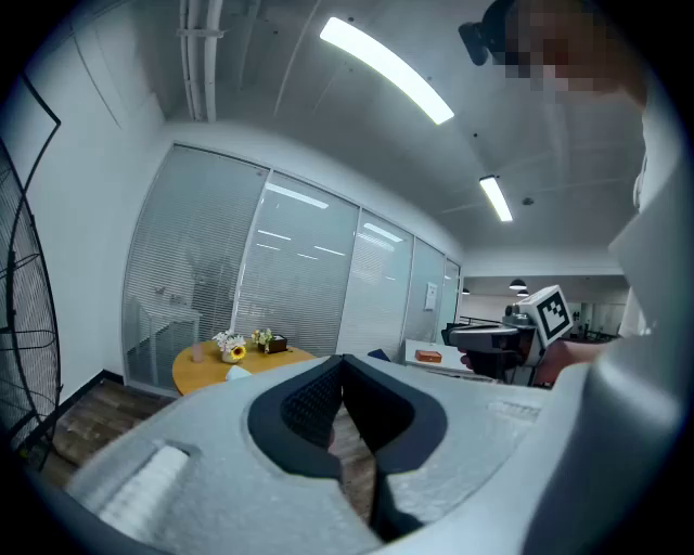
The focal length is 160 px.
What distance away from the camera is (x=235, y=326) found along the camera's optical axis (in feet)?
4.227

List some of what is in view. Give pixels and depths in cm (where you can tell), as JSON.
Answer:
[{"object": "pouch", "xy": [236, 374], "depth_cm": 66.5}, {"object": "round table", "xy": [194, 369]}]

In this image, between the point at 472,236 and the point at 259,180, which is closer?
the point at 259,180

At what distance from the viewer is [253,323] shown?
1.378 m

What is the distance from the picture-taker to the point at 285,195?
1542 mm

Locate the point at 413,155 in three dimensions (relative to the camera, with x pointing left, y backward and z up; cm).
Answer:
(-115.9, -227.6, 203.0)

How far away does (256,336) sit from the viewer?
1.090 m

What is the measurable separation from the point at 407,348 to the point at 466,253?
3.472 meters

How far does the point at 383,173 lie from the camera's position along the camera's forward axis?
2297 mm

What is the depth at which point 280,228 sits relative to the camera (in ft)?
4.982

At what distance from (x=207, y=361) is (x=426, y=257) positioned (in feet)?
10.534

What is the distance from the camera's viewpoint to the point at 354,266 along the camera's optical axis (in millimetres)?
1952

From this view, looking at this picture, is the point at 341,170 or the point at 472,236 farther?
the point at 472,236

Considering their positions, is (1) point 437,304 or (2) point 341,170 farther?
(1) point 437,304

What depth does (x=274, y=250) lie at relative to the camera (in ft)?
4.891

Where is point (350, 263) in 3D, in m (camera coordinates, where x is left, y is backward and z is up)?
(-0.069, -1.929, 0.138)

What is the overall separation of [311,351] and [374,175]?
2.526 m

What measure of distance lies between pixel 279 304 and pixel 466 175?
11.908 ft
